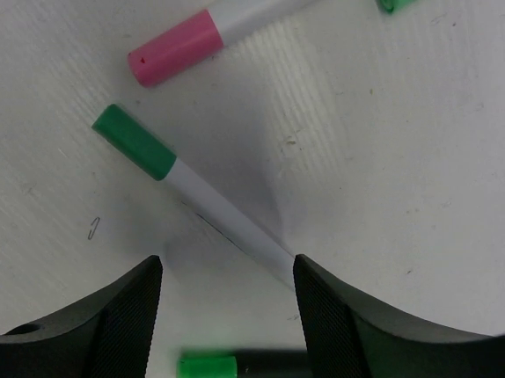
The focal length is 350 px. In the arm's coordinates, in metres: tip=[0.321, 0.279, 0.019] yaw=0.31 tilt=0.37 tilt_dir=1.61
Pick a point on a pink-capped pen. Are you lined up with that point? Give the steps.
Pink-capped pen: pixel (197, 37)
Where the gripper would land: (225, 238)
Offset right in the image ≈ -0.009 m
Offset up in the image ≈ 0.083 m
Image right, in the arm's axes = (cos(yaw), sin(yaw)) = (cos(0.31), sin(0.31)) = (0.952, 0.305)
Image up, in the arm's axes = (-sin(yaw), cos(yaw)) = (-0.305, 0.952)
Move = offset right × image right + offset up × image up = -0.009 × (0.952, 0.305) + 0.083 × (-0.305, 0.952) = (-0.034, 0.076) m
Goal = tip + move = (0.321, 0.279) + (-0.034, 0.076) = (0.287, 0.355) m
Distance to move = √((-0.034)² + 0.076²) = 0.083 m
Lined up (within 0.02 m)? 0.083 ≥ 0.02, so no
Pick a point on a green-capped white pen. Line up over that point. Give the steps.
Green-capped white pen: pixel (206, 199)
Where the gripper would land: (225, 238)
Offset right in the image ≈ -0.008 m
Offset up in the image ≈ 0.020 m
Image right, in the arm's axes = (cos(yaw), sin(yaw)) = (cos(0.31), sin(0.31)) = (0.952, 0.305)
Image up, in the arm's axes = (-sin(yaw), cos(yaw)) = (-0.305, 0.952)
Move = offset right × image right + offset up × image up = -0.008 × (0.952, 0.305) + 0.020 × (-0.305, 0.952) = (-0.014, 0.017) m
Goal = tip + move = (0.321, 0.279) + (-0.014, 0.017) = (0.307, 0.296) m
Distance to move = √((-0.014)² + 0.017²) = 0.022 m
Lined up before moving (within 0.02 m)? 0.022 ≥ 0.02, so no
